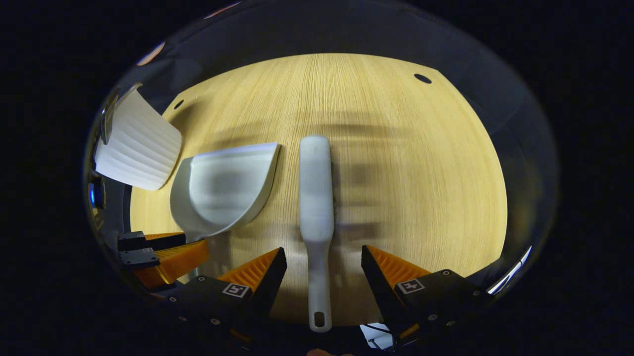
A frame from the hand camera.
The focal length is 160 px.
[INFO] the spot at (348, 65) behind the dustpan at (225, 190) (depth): 0.076 m
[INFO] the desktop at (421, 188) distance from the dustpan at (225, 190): 0.263 m
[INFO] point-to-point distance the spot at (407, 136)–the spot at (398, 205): 0.115 m
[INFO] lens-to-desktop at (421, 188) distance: 0.171 m
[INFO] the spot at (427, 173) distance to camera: 0.176 m
